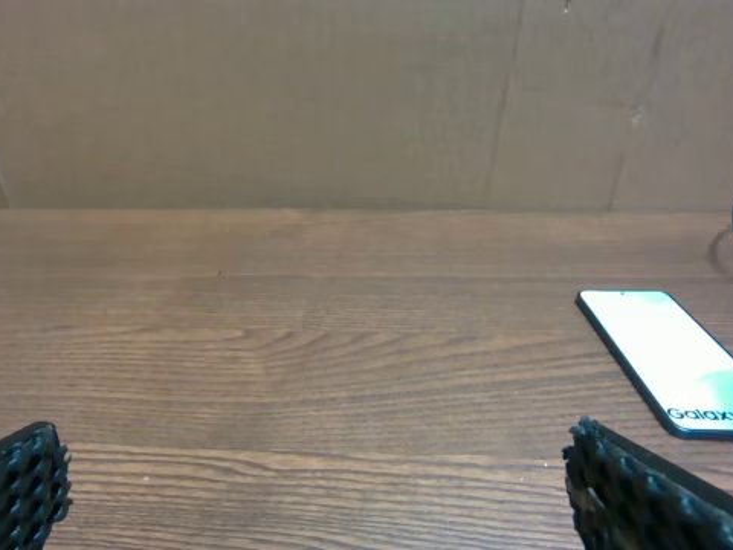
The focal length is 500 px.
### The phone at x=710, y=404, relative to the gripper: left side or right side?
right

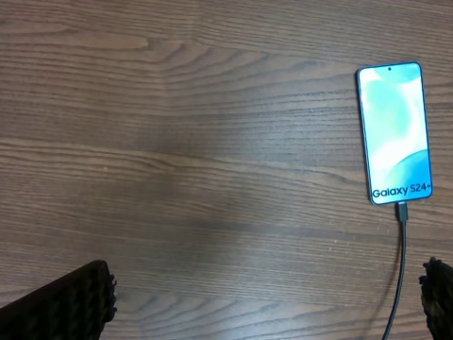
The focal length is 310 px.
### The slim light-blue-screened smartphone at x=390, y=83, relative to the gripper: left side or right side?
right

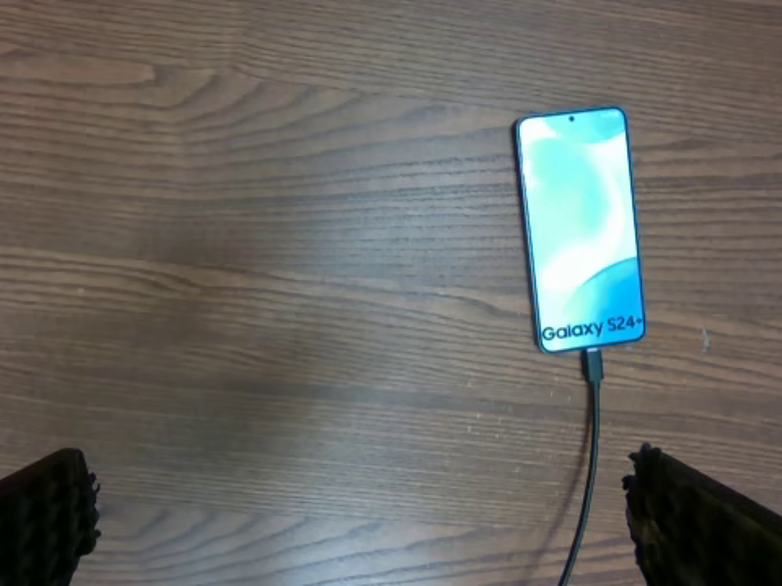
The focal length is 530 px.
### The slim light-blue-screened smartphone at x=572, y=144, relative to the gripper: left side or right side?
right

